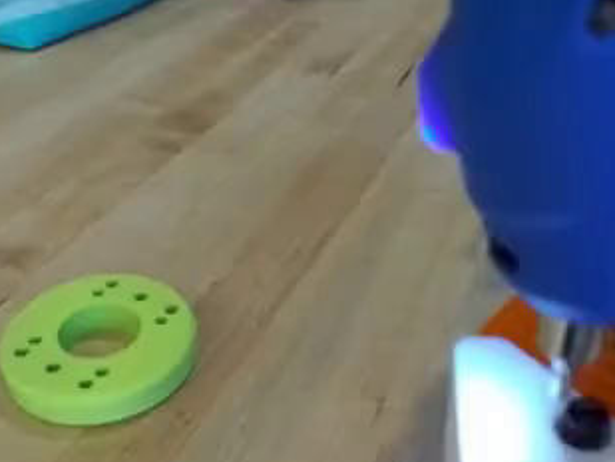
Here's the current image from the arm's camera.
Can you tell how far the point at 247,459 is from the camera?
Looks like 0.330 m.

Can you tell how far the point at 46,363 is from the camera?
Looks like 0.352 m.

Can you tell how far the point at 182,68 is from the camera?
Looks like 0.658 m.

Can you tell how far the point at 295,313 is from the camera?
Looks like 0.408 m.

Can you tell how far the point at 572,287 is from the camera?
Looks like 0.092 m.

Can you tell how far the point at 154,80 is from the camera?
Looks like 0.634 m.

